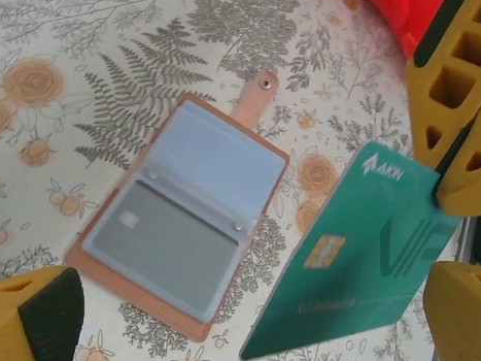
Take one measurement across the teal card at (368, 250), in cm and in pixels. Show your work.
Real size ≈ 5.4 cm
Edge pixels: (309, 345), (422, 166)
Size in pixels = √((422 − 309)² + (345 − 166)²) = 212 px
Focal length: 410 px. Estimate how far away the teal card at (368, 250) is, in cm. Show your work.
Depth = focal length × real size ÷ size in pixels = 410 × 5.4 ÷ 212 = 10.4 cm
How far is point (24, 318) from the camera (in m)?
0.072
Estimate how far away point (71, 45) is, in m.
0.322
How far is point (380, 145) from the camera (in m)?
0.082
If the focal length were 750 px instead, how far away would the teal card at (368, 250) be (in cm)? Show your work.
Depth = focal length × real size ÷ size in pixels = 750 × 5.4 ÷ 212 = 19.1 cm
